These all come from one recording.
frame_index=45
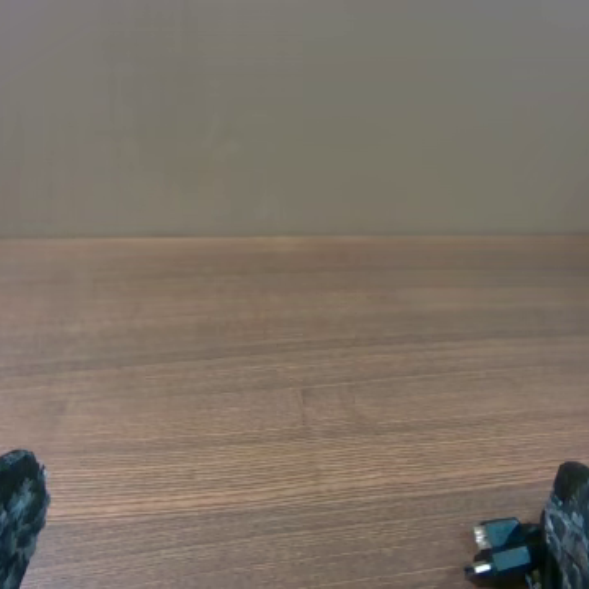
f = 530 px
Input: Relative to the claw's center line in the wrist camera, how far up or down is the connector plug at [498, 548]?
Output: down 159 millimeters
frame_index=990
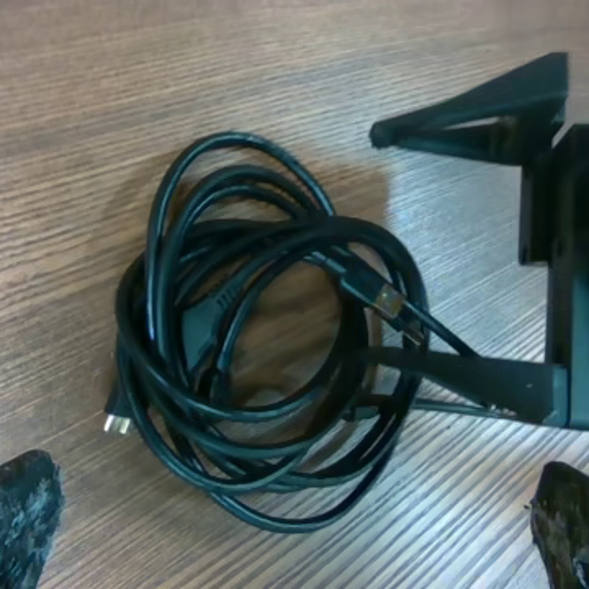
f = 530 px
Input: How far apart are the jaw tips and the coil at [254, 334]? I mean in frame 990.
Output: 144 millimeters
